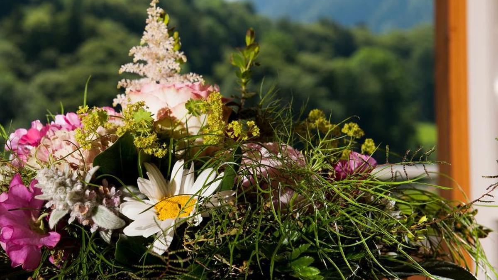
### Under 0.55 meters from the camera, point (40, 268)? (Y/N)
N.

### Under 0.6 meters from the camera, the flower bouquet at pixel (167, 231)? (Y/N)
N.

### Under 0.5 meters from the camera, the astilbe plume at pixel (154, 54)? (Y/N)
N.

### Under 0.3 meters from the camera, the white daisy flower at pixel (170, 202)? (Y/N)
N.

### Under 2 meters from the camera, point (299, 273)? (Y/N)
Y.

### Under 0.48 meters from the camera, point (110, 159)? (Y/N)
N.

